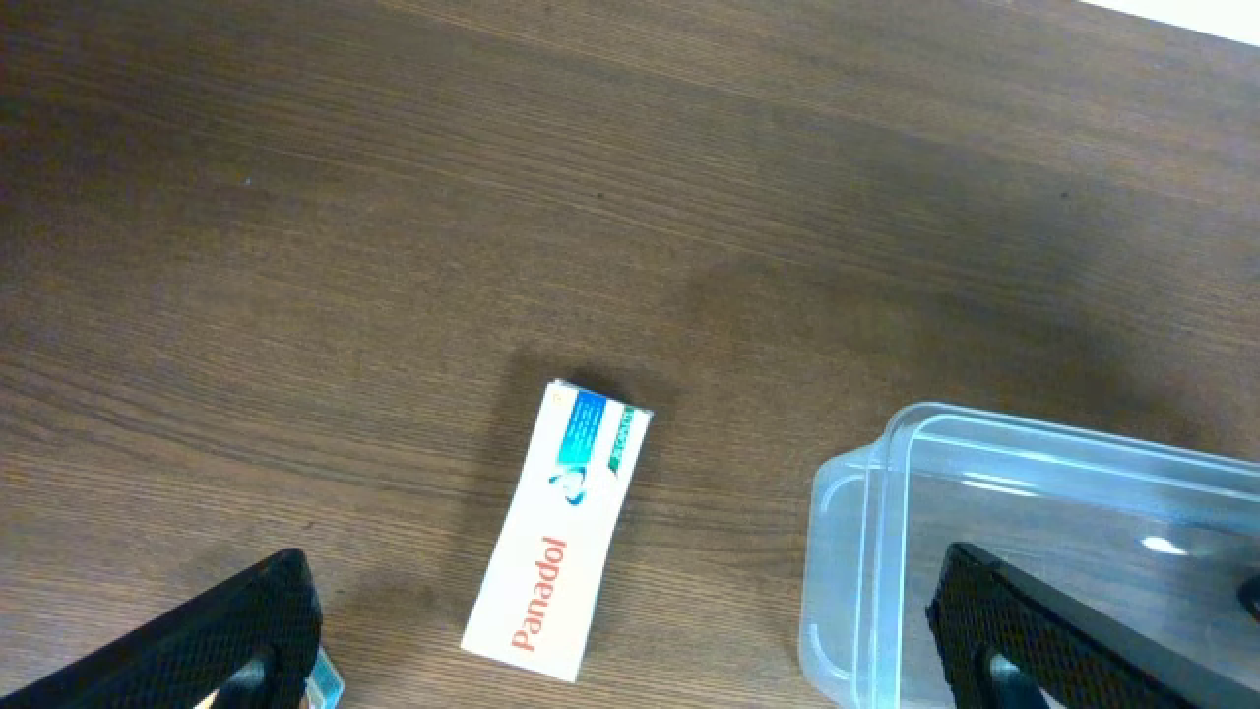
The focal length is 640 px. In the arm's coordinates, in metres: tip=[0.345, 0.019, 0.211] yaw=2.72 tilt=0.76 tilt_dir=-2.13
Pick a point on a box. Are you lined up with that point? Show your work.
Box: pixel (558, 530)
Spot straight below the gripper: (572, 559)
Error right in the picture ≈ -0.007 m
Error up in the picture ≈ 0.012 m
Picture right, in the arm's axes = (cos(yaw), sin(yaw)) = (cos(2.72), sin(2.72)) = (-0.912, 0.409)
Picture up, in the arm's axes = (-sin(yaw), cos(yaw)) = (-0.409, -0.912)
Move = error right · picture right + error up · picture up = -0.007 · (-0.912, 0.409) + 0.012 · (-0.409, -0.912) = (0.001, -0.014) m
Target = tip + move = (0.345, 0.019) + (0.001, -0.014) = (0.346, 0.005) m
Length of the move = √(0.001² + (-0.014)²) = 0.014 m
Lined up (within 0.02 m)? 0.014 < 0.02, so yes
